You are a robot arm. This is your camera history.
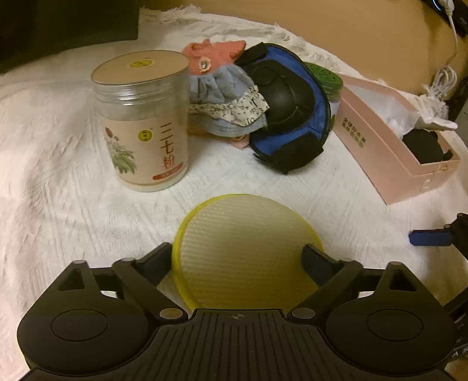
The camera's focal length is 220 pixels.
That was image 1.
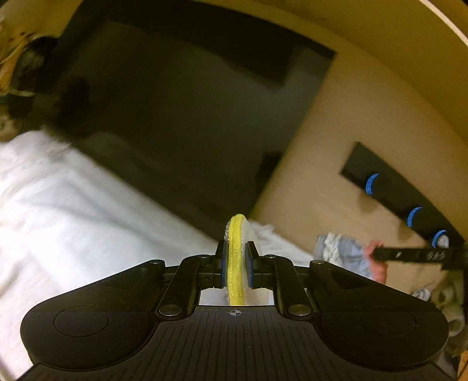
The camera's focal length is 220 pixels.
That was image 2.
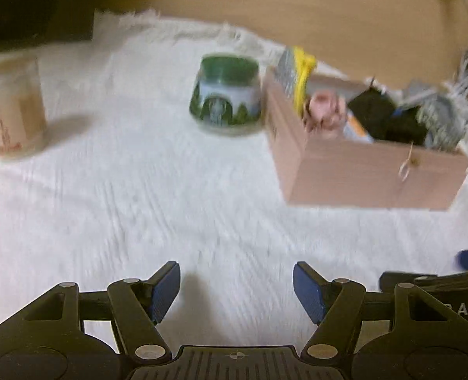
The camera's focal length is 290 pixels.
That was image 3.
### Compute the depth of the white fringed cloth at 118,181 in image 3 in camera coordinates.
Around 245 millimeters.

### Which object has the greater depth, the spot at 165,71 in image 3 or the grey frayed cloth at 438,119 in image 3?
The spot at 165,71 in image 3.

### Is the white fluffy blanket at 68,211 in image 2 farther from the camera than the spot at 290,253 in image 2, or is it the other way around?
The spot at 290,253 in image 2.

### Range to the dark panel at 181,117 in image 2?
Around 367 millimeters.

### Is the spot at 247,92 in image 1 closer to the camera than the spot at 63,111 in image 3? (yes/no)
Yes.

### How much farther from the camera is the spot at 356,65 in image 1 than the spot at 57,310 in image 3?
269 millimeters.

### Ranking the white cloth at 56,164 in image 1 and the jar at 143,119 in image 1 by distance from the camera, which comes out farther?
The white cloth.

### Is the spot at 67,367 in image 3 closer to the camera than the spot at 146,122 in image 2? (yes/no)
Yes.

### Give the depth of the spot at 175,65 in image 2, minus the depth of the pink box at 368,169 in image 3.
126 millimeters.

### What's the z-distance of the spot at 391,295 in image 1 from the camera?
Around 58 millimeters.

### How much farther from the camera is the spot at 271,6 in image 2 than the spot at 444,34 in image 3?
67 millimeters.

